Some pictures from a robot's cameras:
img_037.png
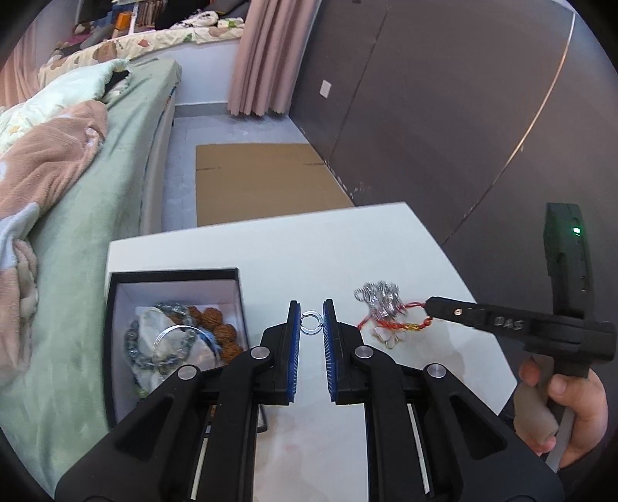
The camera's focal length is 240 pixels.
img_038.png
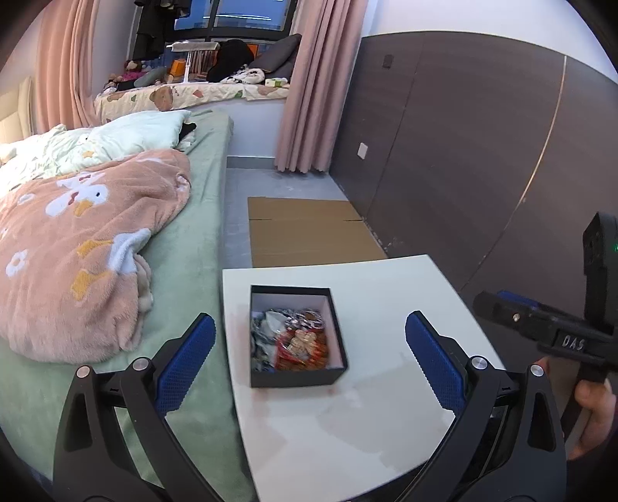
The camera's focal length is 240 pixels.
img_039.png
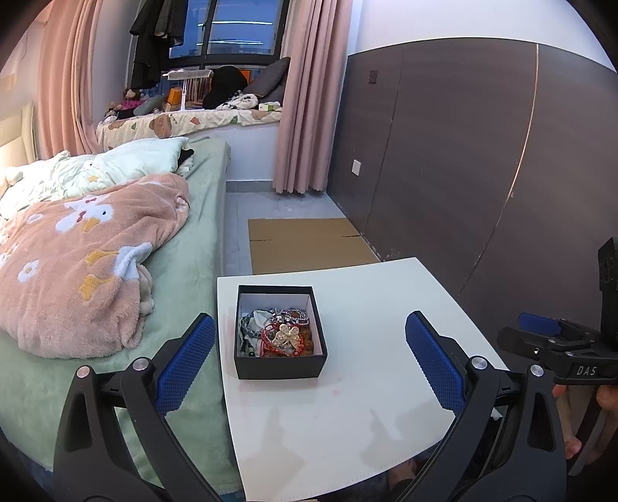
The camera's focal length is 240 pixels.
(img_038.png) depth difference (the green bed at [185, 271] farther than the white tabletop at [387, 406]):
0.110 m
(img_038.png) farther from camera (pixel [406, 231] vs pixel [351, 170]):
Pixel [351, 170]
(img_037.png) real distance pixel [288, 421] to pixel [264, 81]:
1.614 m
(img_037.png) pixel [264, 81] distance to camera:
1.212 m
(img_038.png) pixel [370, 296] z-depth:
0.396 m
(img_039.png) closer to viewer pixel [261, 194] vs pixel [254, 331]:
Pixel [254, 331]
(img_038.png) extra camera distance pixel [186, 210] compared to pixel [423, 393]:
0.225 m
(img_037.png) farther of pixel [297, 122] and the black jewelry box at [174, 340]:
Pixel [297, 122]
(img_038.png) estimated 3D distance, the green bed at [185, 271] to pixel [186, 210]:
0.196 m
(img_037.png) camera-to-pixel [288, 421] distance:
0.156 m
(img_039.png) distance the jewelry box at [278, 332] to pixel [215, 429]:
0.154 m
